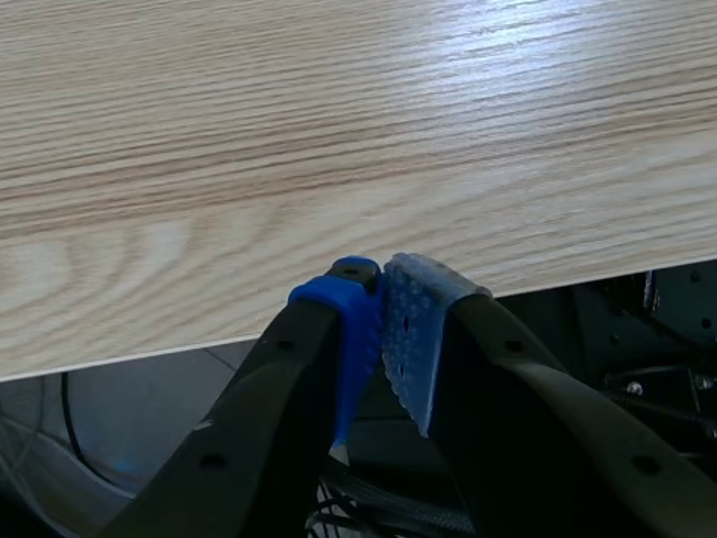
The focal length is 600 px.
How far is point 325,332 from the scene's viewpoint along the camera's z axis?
0.314 feet

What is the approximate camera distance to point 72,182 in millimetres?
157

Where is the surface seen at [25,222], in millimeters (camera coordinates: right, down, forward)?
(-90, -13, 156)

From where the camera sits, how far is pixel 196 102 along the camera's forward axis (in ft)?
0.529

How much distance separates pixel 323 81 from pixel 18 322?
10.4 cm

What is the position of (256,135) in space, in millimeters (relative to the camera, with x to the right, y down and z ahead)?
(-28, -36, 161)

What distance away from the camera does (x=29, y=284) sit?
154 mm

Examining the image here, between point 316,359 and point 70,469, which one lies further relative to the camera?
point 70,469

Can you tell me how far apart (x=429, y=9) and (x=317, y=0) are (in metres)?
0.032

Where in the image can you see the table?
[302, 109]

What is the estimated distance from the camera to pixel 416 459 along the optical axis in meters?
0.375

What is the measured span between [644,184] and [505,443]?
0.355ft

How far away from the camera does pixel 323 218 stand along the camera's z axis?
0.524 feet

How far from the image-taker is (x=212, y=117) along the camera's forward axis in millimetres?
161

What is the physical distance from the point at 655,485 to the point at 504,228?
0.104 metres

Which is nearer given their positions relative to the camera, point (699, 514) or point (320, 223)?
point (699, 514)

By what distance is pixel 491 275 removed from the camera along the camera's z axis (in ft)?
0.527
